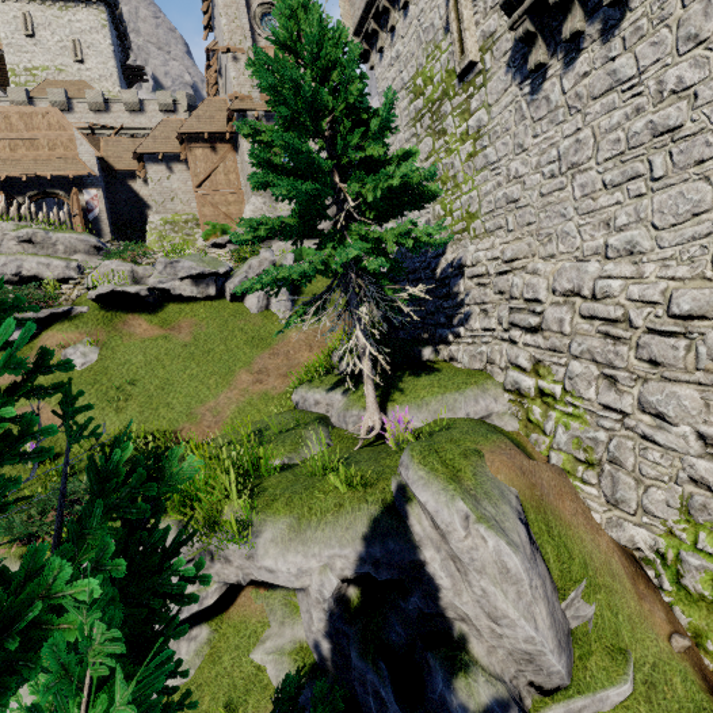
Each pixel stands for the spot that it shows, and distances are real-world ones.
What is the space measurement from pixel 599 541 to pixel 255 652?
5.29 metres

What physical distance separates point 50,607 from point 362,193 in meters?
8.67

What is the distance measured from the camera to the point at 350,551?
19.7 feet

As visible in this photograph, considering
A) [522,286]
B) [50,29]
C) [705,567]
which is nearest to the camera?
[705,567]

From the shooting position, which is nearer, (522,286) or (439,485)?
(439,485)

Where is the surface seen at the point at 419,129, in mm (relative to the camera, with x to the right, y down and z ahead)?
(1879, -6712, 12446)

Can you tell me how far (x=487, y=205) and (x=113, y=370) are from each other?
13.3m

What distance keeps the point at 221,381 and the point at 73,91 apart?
47.4 m

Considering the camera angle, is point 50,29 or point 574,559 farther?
point 50,29

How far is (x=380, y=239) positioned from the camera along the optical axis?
9.13 metres

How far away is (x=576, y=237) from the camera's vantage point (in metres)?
7.78

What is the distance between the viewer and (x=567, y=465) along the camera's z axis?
25.5 feet

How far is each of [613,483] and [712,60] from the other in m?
6.14

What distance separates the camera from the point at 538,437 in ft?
27.4

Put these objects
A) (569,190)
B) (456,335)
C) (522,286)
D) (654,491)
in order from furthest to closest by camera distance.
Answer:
(456,335), (522,286), (569,190), (654,491)

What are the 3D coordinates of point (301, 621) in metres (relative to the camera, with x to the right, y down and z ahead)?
(-0.79, 3.91, 6.65)

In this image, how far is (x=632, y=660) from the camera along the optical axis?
5.53 metres

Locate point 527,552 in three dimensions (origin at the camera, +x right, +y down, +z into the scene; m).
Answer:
(2.19, 2.48, 5.49)

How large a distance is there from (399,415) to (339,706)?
5.34m

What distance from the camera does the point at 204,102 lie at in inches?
1158

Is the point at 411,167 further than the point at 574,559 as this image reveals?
Yes

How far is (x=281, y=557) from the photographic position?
628 centimetres

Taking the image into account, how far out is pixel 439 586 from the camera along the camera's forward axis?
553cm
